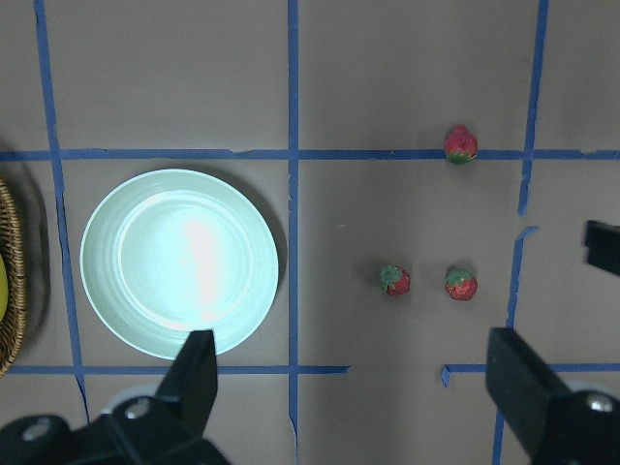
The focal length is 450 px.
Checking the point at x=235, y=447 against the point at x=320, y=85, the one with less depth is the point at x=320, y=85.
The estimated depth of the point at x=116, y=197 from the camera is 447 mm.
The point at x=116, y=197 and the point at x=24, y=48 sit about 165 mm from each other.
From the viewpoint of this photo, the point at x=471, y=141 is 434 mm away.
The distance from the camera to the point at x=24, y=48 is 434 mm.
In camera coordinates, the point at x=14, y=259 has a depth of 444 mm.
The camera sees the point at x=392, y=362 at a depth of 508 mm.
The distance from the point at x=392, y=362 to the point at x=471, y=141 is 253 mm.
